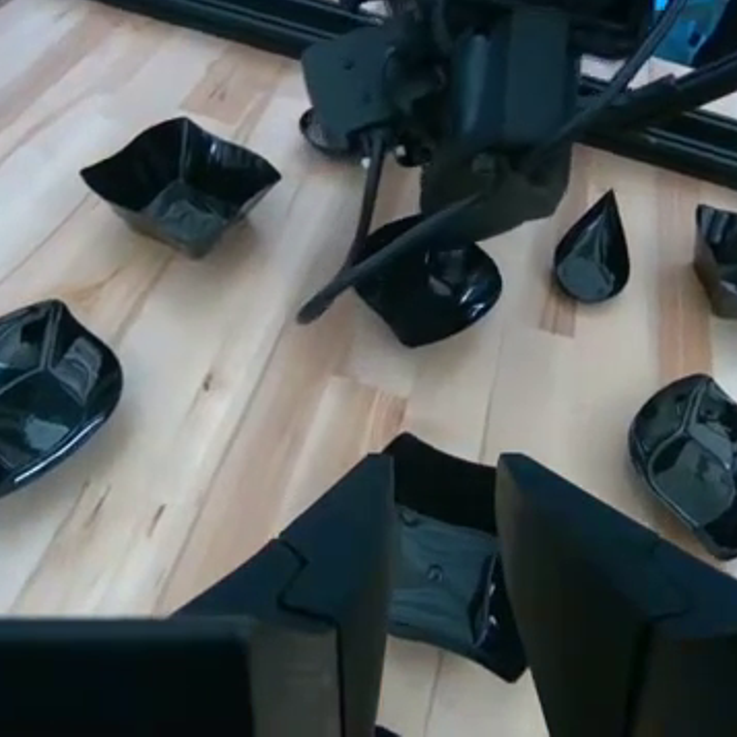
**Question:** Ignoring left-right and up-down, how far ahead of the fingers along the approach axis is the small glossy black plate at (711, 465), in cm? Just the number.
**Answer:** 20.9

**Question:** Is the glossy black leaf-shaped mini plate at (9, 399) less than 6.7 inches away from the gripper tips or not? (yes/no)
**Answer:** No.

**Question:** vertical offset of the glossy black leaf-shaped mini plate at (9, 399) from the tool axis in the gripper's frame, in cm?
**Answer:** down: 5.7

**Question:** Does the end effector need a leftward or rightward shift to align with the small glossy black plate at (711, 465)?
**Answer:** right

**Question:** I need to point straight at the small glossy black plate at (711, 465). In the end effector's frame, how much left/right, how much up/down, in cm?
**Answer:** right: 15.4 / down: 10.6

